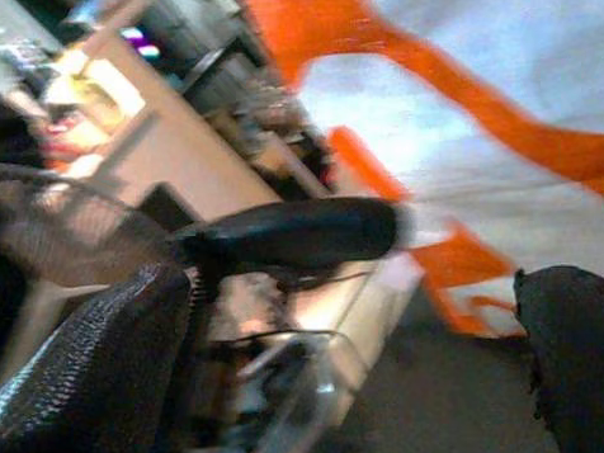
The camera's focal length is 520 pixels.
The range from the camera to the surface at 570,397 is 8.0 centimeters.
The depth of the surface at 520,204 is 22.7 centimeters.
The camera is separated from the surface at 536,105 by 18.4 centimeters.
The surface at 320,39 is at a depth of 23.8 centimeters.
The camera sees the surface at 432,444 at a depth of 33.8 centimeters.
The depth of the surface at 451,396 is 35.4 centimeters.
